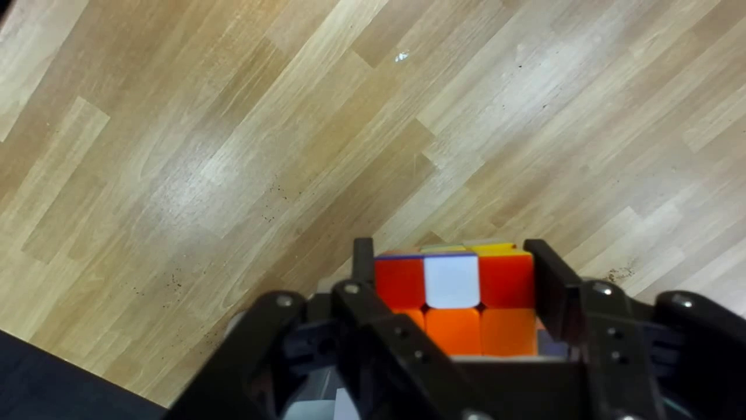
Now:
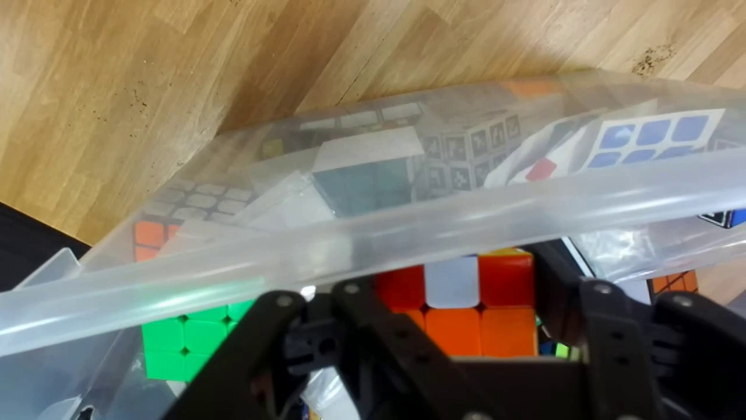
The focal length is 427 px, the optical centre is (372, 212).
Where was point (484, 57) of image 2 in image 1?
hidden
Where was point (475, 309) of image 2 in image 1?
moved
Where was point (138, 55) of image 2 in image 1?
[179, 251]
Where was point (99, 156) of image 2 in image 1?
[134, 319]
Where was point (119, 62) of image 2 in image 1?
[162, 255]
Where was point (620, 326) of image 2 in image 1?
on the gripper
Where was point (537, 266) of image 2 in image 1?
on the gripper
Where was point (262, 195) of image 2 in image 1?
out of view
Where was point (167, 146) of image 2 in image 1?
[194, 316]
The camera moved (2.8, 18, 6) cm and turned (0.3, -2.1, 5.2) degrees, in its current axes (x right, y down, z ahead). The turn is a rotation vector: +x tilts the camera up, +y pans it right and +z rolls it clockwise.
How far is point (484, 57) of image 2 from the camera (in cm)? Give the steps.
Same point in image 1: hidden, so can't triangulate
Depth by eye: about 36.6 cm
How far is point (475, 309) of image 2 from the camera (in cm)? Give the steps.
Same point in image 1: it moved, so can't triangulate
Depth by eye: about 15.1 cm
